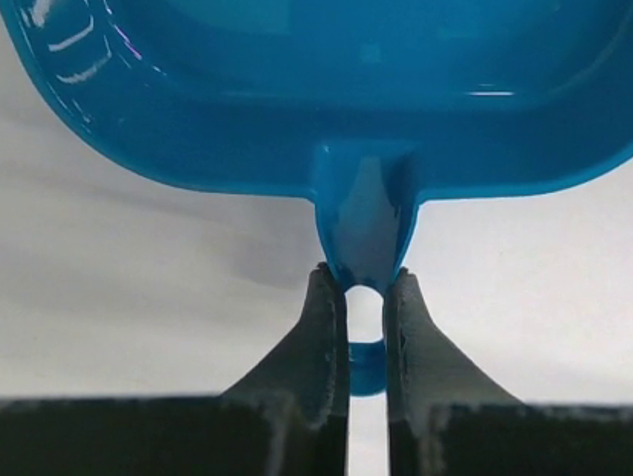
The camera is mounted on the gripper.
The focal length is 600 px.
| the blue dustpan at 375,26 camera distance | 4.8 inches |
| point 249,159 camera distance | 5.0 inches |
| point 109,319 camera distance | 7.9 inches |
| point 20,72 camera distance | 5.3 inches |
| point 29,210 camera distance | 6.5 inches |
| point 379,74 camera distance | 5.0 inches |
